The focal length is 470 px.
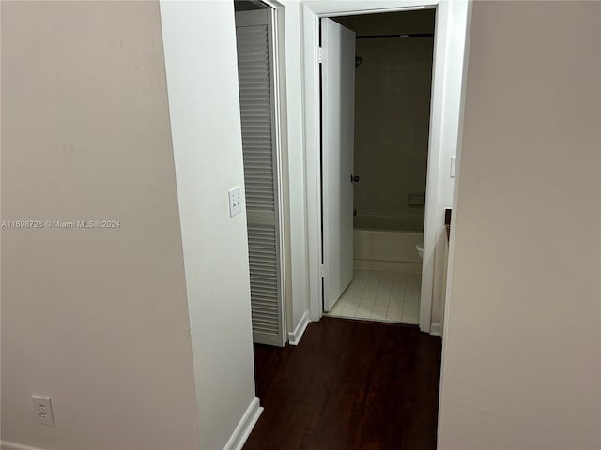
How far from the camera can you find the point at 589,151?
132 centimetres

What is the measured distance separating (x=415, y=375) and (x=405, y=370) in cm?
7

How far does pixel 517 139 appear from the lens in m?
1.35

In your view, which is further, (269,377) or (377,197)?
(377,197)

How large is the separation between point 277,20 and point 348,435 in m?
2.10

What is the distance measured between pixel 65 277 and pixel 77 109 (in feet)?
2.05

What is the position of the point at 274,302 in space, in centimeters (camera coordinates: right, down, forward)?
(-16, 47, 286)

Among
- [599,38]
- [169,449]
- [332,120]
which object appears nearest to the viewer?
[599,38]

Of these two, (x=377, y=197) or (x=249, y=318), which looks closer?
(x=249, y=318)

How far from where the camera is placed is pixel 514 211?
141cm

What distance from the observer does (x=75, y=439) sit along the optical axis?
1.96 metres

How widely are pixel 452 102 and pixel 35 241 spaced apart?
220cm

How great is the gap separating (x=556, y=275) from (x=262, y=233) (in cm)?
168

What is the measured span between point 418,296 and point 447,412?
2080mm

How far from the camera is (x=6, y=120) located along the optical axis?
1.62 m

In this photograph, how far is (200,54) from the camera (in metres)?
1.60

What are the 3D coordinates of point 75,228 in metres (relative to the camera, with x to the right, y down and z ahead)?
(-0.79, 0.01, 1.66)

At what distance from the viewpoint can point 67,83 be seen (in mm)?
1518

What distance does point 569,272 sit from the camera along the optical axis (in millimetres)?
1417

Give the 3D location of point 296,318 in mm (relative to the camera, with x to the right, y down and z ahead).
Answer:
(-27, 596, 3002)

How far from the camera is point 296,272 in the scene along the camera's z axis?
2.93 m

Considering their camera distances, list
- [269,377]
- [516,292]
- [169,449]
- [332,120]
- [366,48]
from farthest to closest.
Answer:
[366,48] → [332,120] → [269,377] → [169,449] → [516,292]
